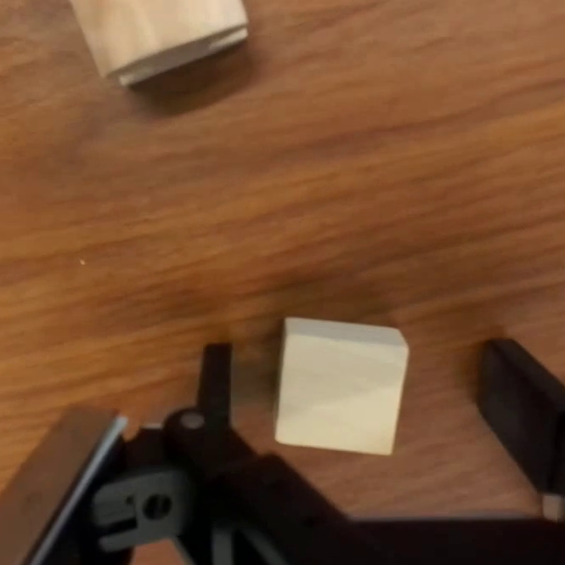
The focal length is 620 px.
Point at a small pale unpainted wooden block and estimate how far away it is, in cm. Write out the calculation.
Pixel: (343, 358)
Edge pixels: (335, 449), (348, 323)
Apparent span = sqrt((348 - 335)^2 + (449 - 323)^2) = 127 px
Real span: about 3.1 cm
Distance from the camera = focal length * real span / apparent span = 620 * 3.1 / 127 = 15.1 cm
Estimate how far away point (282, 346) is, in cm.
15.6
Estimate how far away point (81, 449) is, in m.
0.108
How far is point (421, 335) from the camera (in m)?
0.164
